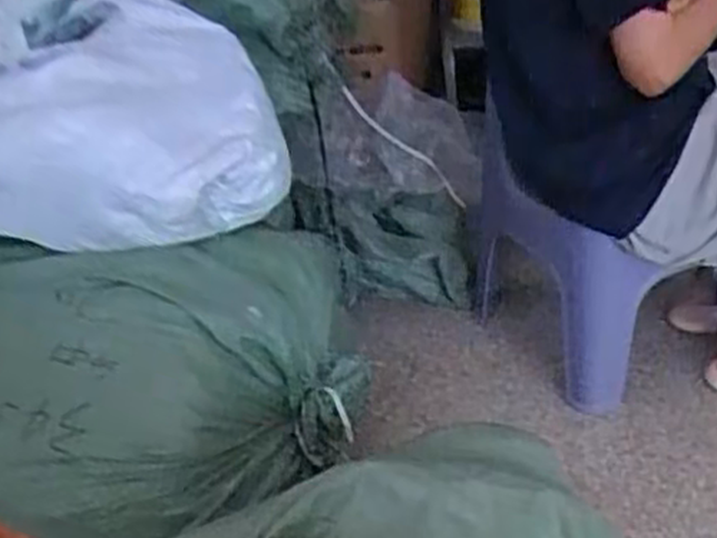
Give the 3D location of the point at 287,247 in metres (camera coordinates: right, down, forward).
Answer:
(-0.101, -0.028, 1.300)

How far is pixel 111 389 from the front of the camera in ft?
3.537

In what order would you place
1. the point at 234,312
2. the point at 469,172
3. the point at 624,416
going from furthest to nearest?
the point at 469,172 > the point at 624,416 > the point at 234,312

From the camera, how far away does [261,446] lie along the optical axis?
109.4 centimetres

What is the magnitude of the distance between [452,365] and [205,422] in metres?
0.544

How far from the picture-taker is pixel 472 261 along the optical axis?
1.616 meters

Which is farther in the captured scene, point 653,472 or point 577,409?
point 577,409

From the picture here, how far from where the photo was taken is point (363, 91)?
1.945m

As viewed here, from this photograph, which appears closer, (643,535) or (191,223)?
(643,535)

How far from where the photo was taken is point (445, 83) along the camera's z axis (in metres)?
2.219

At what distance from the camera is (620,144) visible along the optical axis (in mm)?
1303

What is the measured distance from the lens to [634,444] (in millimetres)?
1276

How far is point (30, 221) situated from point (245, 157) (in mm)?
300

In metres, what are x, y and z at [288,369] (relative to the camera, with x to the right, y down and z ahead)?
(-0.092, 0.137, 1.171)

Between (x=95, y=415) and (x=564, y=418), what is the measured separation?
0.718 m

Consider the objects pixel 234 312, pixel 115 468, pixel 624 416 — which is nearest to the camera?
pixel 115 468

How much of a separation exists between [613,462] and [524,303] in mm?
405

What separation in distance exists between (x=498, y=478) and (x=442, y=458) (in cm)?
7.3

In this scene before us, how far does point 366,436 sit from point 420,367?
172 mm

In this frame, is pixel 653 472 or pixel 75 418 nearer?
pixel 75 418

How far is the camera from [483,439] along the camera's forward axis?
41.36 inches

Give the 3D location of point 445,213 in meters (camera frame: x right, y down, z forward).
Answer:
(0.174, -0.107, 1.714)

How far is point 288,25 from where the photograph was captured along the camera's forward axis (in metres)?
1.690
